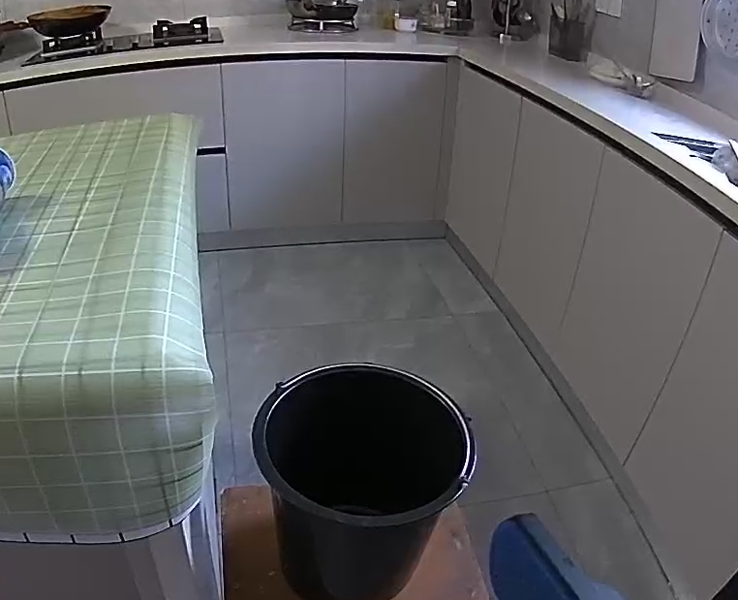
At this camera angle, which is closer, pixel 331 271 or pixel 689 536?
pixel 689 536

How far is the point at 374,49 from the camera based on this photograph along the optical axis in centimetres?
200.0

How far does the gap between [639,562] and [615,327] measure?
1.887 feet

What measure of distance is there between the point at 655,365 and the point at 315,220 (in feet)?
4.74

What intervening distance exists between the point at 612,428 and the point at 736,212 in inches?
27.43

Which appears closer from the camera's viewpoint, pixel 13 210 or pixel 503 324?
pixel 13 210

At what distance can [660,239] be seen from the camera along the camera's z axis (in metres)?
1.22

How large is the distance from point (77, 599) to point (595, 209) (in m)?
1.43

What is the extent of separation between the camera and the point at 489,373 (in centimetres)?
181.4

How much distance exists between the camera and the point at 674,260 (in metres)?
1.17

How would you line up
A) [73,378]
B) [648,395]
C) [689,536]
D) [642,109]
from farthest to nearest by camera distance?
[642,109]
[648,395]
[689,536]
[73,378]

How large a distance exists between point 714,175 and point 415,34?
1541mm

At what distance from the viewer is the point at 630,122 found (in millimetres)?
1333

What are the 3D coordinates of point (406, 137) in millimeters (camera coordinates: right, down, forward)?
(157, -613, 2213)

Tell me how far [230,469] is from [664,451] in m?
1.06

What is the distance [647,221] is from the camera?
4.112 feet

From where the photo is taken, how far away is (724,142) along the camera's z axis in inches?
53.92

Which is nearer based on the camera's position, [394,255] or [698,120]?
[698,120]

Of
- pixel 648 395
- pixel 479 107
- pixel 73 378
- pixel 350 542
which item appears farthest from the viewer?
pixel 479 107

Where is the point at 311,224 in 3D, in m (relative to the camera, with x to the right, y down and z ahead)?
(-0.221, -0.296, 2.329)

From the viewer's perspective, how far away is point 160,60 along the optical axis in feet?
5.97

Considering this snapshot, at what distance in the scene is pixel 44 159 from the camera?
2.472 ft

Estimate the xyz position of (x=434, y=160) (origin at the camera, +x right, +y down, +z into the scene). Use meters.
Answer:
(0.269, -0.543, 2.297)
